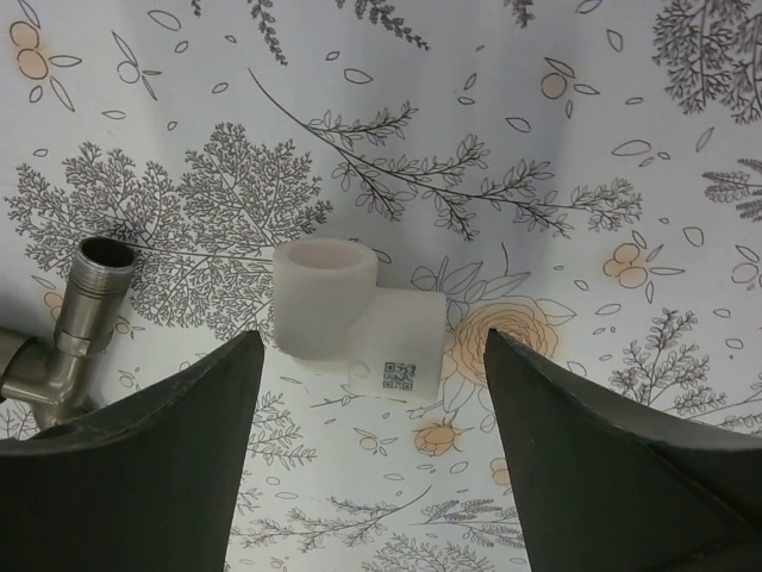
Operator: When passing the white elbow fitting over to the faucet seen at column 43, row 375, does the object travel rightward in the photo?
Robot: No
Operator: Shifting the gripper to the camera's right: is that moving closer to the faucet?
Robot: No
